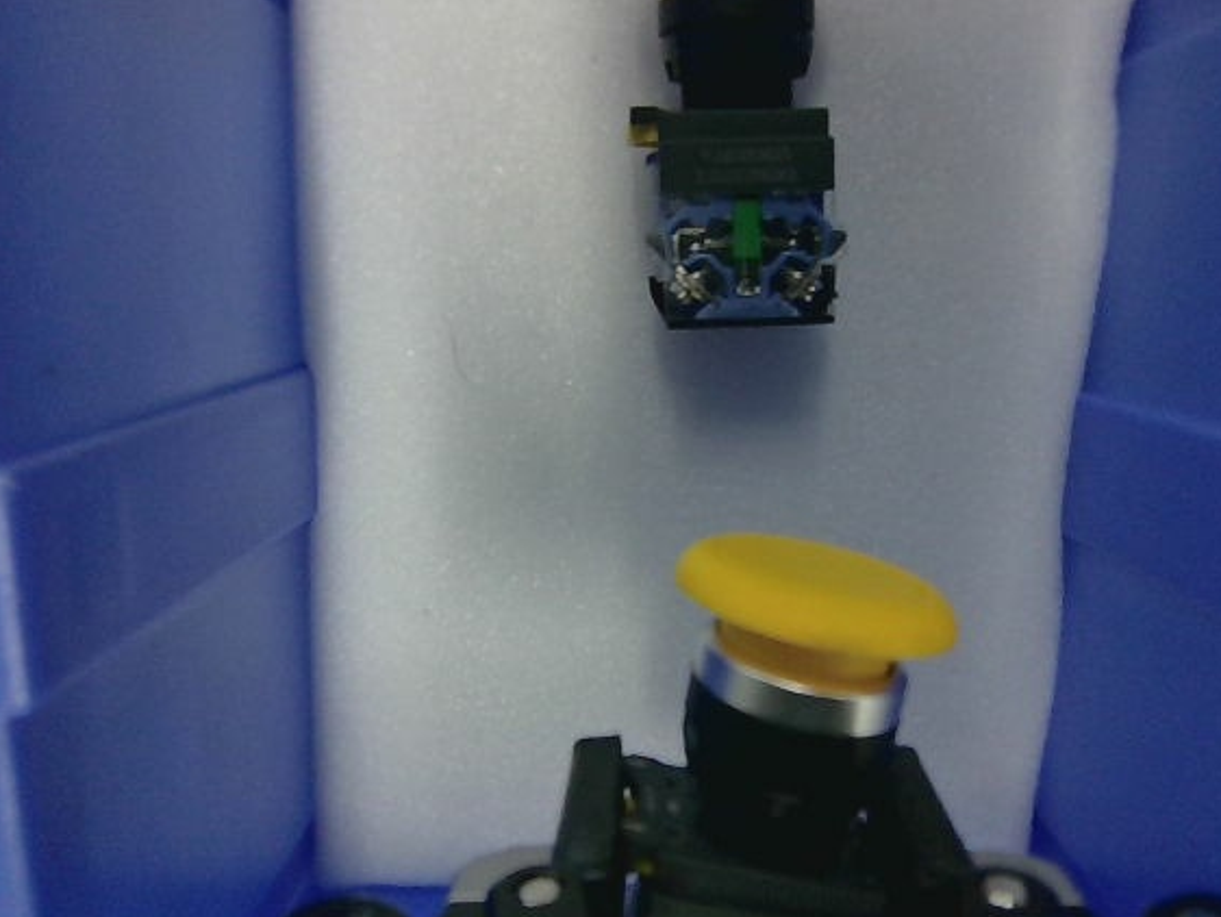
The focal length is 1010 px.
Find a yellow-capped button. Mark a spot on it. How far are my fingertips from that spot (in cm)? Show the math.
Where the fingertips would meet: pixel (759, 800), depth: about 16.0 cm
Yellow-capped button: pixel (837, 603), depth: about 13.5 cm
Forward = object depth - fingertip depth = 13.5 - 16.0 = -2.5 cm
Right of the fingertips: about 0.8 cm
Down from the fingertips: about -3.5 cm
Total distance = sqrt(forward^2 + right^2 + down^2) = sqrt((-2.5)^2 + 0.8^2 + (-3.5)^2) = 4.4 cm
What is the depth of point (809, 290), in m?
0.192
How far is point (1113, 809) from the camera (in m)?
0.210
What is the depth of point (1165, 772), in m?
0.193
